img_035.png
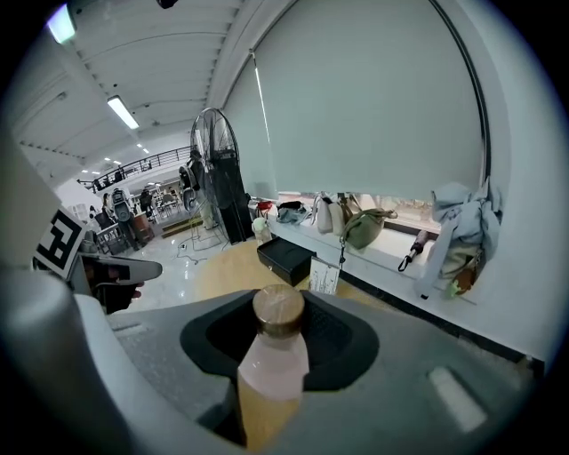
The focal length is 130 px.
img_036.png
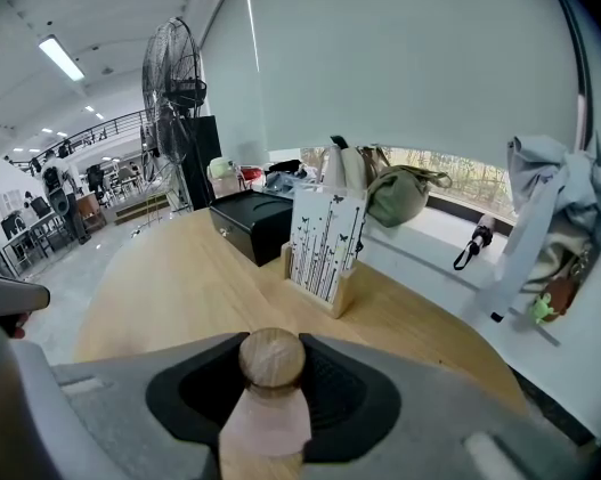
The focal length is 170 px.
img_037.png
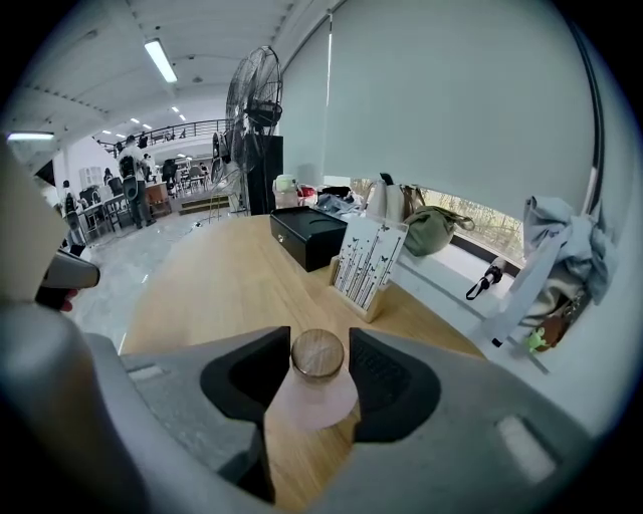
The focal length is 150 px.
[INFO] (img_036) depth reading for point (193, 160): 81.1 cm
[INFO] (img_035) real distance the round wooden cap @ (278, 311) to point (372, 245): 79.8 cm
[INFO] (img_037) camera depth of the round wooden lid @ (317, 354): 7.9 cm
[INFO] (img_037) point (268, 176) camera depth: 140.5 cm
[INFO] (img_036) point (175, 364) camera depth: 5.1 cm
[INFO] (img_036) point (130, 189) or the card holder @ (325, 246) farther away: point (130, 189)
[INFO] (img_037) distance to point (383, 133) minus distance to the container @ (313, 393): 60.9 cm
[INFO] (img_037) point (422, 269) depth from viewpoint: 56.5 cm
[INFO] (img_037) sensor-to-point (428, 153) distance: 57.8 cm
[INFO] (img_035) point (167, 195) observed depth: 371.6 cm
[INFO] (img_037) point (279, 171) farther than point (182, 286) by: 122.3 cm
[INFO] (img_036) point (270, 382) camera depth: 7.3 cm
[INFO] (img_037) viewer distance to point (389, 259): 18.7 cm
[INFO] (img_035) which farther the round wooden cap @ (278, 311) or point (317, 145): point (317, 145)
